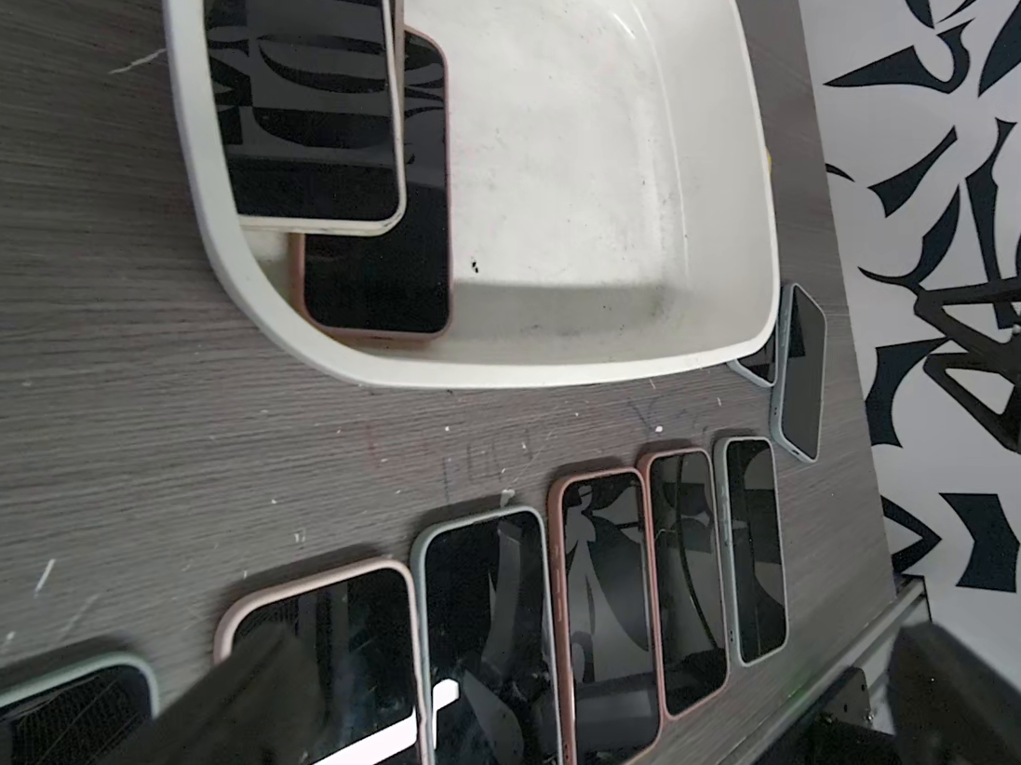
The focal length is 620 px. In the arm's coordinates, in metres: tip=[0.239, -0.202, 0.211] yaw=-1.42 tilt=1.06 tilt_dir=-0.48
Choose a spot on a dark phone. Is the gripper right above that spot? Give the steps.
Dark phone: at (678, 473)
Where the gripper would land: (192, 588)
Gap right in the picture ≈ 0.282 m
Gap up in the picture ≈ 0.053 m
Picture right, in the arm's axes = (cos(yaw), sin(yaw)) = (cos(-1.42), sin(-1.42)) = (0.150, -0.989)
Picture up, in the arm's axes = (-sin(yaw), cos(yaw)) = (0.989, 0.150)
Move = gap right · picture right + gap up · picture up = 0.282 · (0.150, -0.989) + 0.053 · (0.989, 0.150) = (0.095, -0.271) m
Goal = tip + move = (0.239, -0.202) + (0.095, -0.271) = (0.334, -0.473) m
Distance to move = √(0.095² + (-0.271)²) = 0.287 m
Lined up (within 0.02 m)? 0.287 ≥ 0.02, so no
